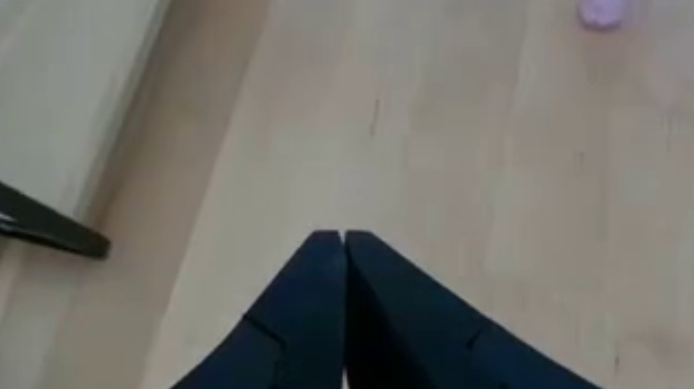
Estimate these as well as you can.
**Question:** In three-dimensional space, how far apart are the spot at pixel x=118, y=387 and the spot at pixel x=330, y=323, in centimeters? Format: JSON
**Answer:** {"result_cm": 28.6}

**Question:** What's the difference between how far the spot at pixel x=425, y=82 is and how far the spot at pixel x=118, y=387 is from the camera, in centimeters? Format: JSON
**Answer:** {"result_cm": 5.0}

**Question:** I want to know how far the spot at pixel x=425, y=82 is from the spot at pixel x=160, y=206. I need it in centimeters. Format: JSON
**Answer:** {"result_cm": 15.3}

